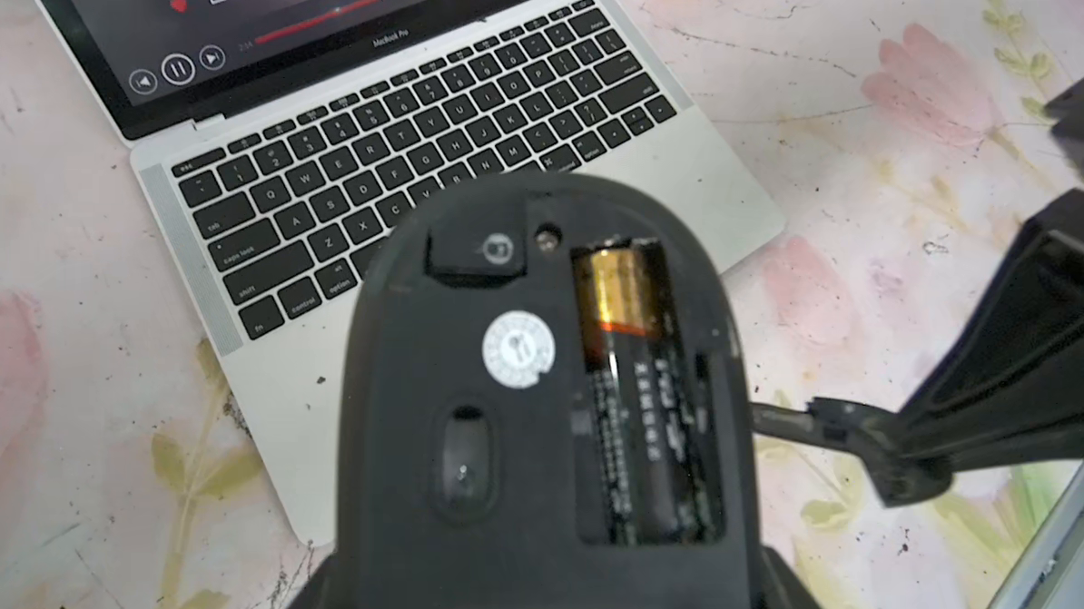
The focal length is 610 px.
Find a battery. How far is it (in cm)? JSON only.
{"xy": [645, 418], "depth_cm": 8.3}
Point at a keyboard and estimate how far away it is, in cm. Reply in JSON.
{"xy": [294, 199], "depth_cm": 32.3}
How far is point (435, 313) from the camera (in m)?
0.09
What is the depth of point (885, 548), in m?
0.31
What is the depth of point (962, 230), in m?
0.41
